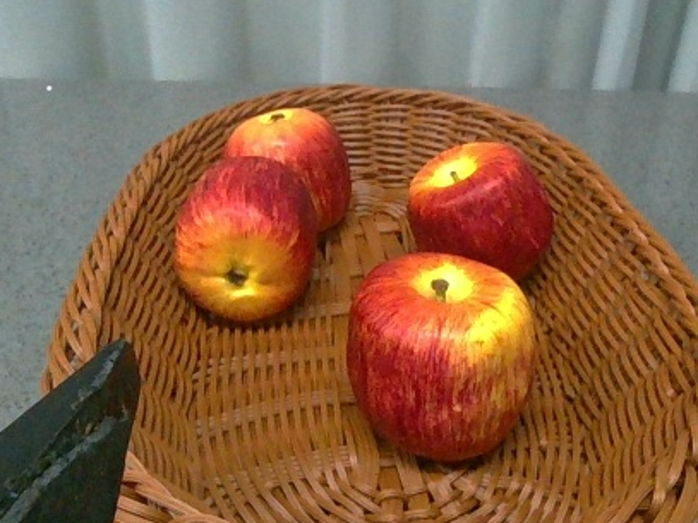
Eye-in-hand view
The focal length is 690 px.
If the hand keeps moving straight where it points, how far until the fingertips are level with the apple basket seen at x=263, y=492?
Approximately 8.1 cm.
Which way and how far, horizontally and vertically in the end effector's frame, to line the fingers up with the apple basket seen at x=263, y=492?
You'd move 4.0 cm to the left and 13.9 cm down.
